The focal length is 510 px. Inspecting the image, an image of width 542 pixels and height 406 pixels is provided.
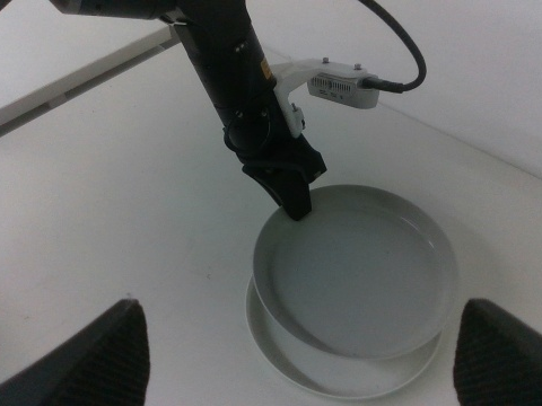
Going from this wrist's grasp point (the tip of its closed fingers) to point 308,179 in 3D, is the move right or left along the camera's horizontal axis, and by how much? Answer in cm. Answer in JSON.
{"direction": "right", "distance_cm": 2.6}

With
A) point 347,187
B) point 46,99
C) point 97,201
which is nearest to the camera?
point 347,187

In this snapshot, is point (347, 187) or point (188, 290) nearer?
point (188, 290)

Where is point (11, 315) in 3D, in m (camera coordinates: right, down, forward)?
(-0.251, 0.109, 0.494)

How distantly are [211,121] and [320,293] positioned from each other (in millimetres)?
315

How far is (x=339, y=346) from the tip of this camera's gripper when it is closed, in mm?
363

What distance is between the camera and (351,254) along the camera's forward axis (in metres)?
0.54

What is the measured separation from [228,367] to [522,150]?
42.7 centimetres

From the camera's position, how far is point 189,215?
1.905 ft

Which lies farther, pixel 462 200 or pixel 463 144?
pixel 463 144

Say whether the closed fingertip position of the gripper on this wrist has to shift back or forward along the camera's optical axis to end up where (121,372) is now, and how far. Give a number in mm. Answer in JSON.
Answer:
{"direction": "back", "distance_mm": 18}

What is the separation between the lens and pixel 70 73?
0.78 meters

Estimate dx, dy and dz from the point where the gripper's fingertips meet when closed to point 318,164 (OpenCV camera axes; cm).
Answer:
(3.4, -6.6, 31.6)

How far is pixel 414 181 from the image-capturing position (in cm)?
62.2

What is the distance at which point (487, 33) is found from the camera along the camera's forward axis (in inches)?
22.20

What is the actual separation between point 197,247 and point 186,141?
0.598 ft

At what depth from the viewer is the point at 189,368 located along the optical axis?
1.491 feet

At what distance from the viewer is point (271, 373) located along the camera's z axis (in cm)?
44.9

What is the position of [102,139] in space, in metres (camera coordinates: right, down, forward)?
(-0.224, -0.085, 0.678)

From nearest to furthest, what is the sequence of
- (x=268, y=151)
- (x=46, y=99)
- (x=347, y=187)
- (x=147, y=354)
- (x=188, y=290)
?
(x=147, y=354), (x=268, y=151), (x=188, y=290), (x=347, y=187), (x=46, y=99)

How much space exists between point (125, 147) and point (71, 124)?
97mm

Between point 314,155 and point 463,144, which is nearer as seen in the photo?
point 314,155

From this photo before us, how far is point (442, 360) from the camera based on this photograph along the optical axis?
18.02 inches

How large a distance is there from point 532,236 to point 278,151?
0.32 m

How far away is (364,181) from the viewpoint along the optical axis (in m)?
0.62

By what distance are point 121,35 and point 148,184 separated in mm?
369

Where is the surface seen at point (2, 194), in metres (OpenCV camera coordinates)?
(-0.320, -0.010, 0.609)
